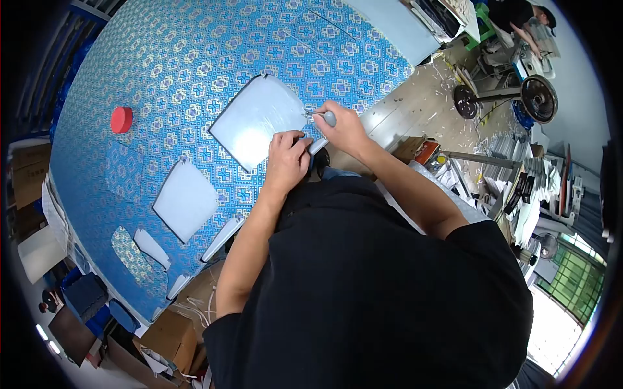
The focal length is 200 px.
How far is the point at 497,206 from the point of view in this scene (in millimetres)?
667

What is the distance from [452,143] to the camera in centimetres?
140.5

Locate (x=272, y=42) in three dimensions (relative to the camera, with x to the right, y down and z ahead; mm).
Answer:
(-100, -383, 397)

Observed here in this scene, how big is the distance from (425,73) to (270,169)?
64.69 inches

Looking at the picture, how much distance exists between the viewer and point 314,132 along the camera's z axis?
1.516ft

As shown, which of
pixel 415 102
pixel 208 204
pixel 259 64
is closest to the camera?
pixel 259 64

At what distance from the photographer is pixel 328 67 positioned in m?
0.43

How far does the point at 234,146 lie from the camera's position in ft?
1.50

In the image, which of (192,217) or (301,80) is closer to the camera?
(301,80)

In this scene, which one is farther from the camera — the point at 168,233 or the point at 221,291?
the point at 168,233

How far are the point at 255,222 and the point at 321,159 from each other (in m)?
0.97

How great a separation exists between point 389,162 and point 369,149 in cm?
4.8

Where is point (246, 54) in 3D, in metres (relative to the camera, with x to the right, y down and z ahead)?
(-0.165, -0.348, 0.398)

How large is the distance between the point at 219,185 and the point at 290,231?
10.22 inches

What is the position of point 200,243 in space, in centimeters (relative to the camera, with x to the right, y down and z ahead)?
(-32.4, 14.9, 50.2)

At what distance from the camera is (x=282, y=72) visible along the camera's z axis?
421 millimetres

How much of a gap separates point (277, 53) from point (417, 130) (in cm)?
135.0

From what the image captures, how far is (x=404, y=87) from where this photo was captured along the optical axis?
51.11 inches

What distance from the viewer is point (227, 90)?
1.372ft

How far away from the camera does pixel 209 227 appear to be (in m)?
0.49

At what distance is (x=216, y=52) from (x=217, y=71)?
0.199 ft

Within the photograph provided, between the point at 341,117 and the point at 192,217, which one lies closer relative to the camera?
the point at 341,117

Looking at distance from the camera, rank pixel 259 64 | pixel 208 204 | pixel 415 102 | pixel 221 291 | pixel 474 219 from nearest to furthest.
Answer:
1. pixel 221 291
2. pixel 259 64
3. pixel 208 204
4. pixel 474 219
5. pixel 415 102
